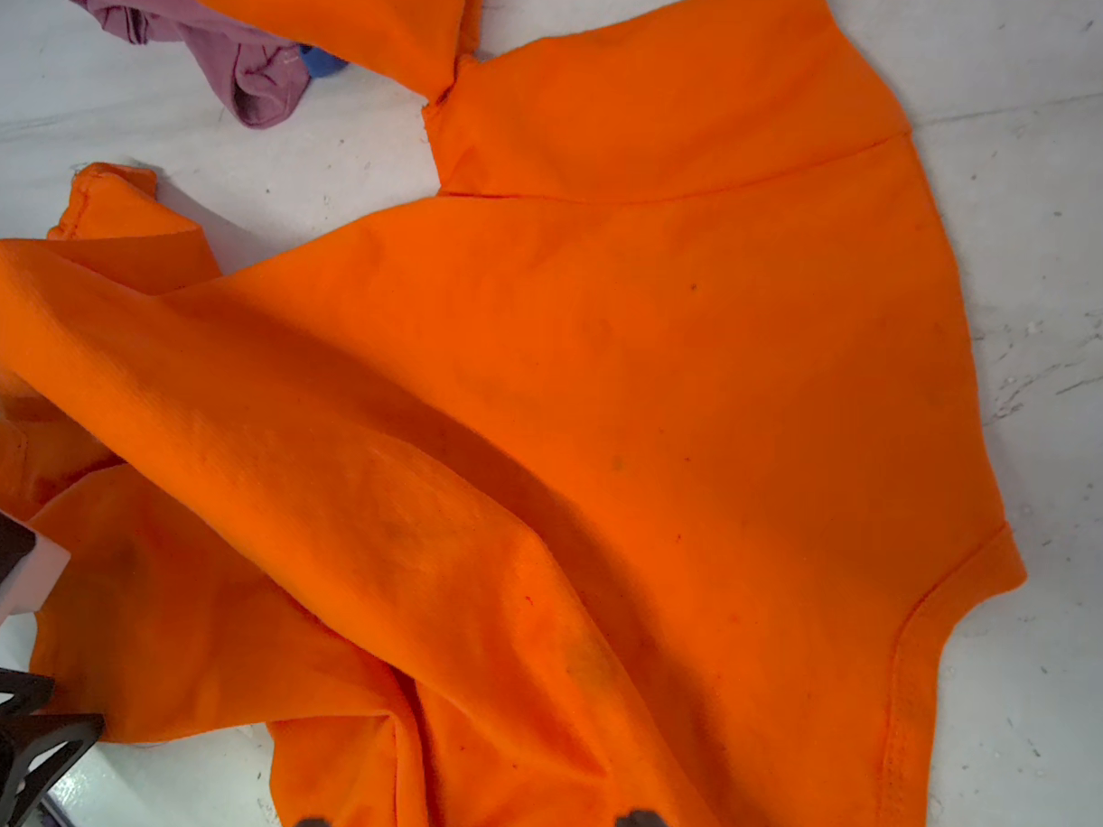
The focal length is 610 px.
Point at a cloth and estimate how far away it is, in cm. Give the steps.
Position in the image: (526, 493)
Edge pixels: (106, 714), (992, 476)
Apparent span = √((992 − 106)² + (714 − 476)²) = 917 px
Physical span ≈ 37.4 cm
Distance = focal length × physical span / apparent span = 610 × 37.4 / 917 = 24.9 cm
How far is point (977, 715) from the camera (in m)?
0.20
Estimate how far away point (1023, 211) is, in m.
0.21
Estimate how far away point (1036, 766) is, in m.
0.20
